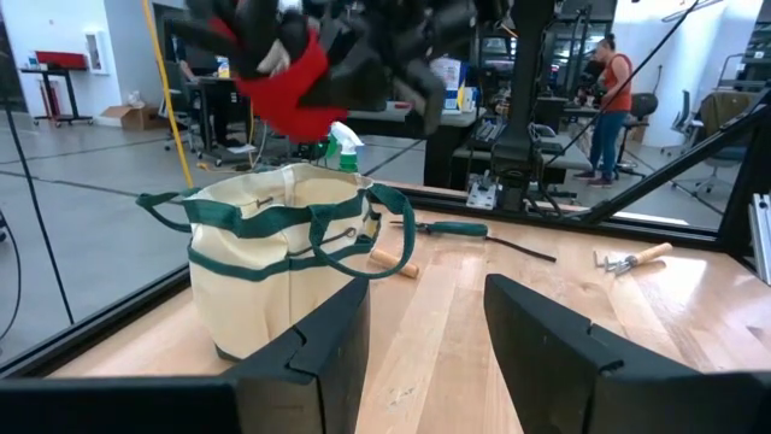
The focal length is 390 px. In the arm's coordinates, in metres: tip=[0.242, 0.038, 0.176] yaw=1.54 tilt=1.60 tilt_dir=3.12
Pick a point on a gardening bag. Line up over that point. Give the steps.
Gardening bag: pixel (271, 258)
Where the gripper would land: below the image
Offset right in the image ≈ -0.101 m
Offset up in the image ≈ 0.192 m
Image right, in the arm's axes = (cos(yaw), sin(yaw)) = (cos(1.54), sin(1.54)) = (0.031, 1.000)
Image up, in the arm's axes = (-sin(yaw), cos(yaw)) = (-1.000, 0.031)
Move = offset right * image right + offset up * image up = -0.101 * (0.031, 1.000) + 0.192 * (-1.000, 0.031) = (-0.195, -0.095) m
New position = tip + move = (0.242, 0.038) + (-0.195, -0.095) = (0.047, -0.057) m
Length of the move = sqrt((-0.195)^2 + (-0.095)^2) = 0.217 m
Lined up already (within 0.02 m)? 0.217 >= 0.02, so no
